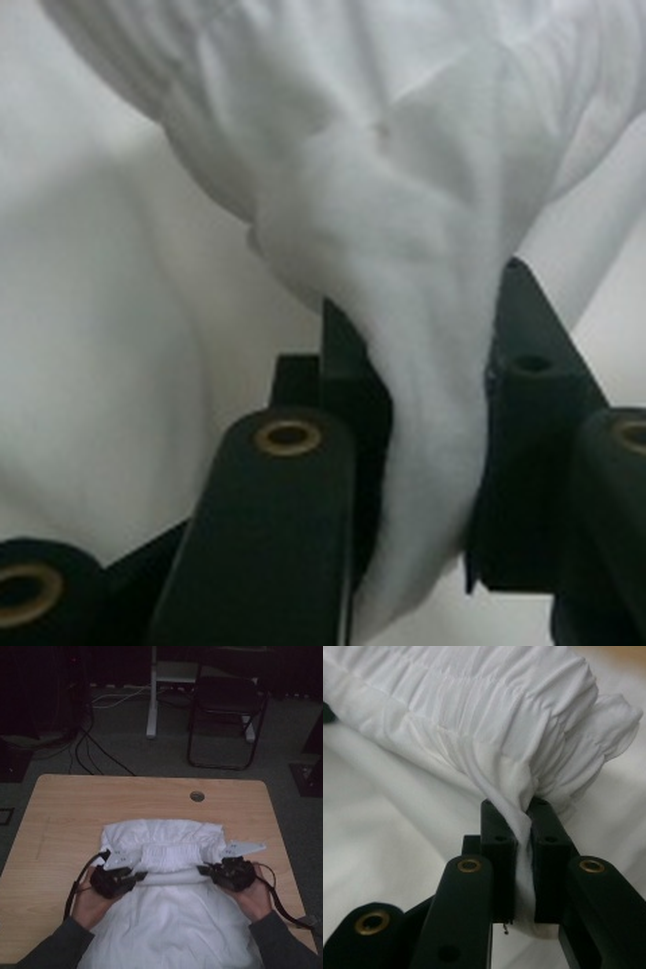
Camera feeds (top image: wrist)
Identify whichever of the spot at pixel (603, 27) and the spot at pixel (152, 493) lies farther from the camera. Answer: The spot at pixel (152, 493).
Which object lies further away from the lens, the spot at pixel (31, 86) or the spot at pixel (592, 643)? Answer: The spot at pixel (31, 86).
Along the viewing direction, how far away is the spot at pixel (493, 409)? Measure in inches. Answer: 3.2 inches.
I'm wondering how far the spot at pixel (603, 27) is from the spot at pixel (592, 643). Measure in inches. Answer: 3.2 inches.
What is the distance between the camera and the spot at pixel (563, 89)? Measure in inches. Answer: 3.8 inches.
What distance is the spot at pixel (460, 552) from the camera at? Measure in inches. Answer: 3.3 inches.
